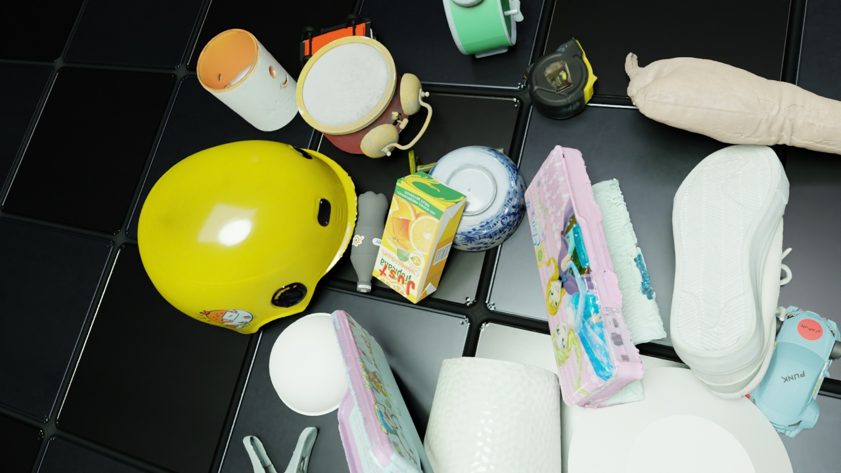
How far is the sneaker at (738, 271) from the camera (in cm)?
52.0
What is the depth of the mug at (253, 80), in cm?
73.6
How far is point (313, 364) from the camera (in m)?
0.621
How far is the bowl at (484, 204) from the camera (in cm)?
61.9
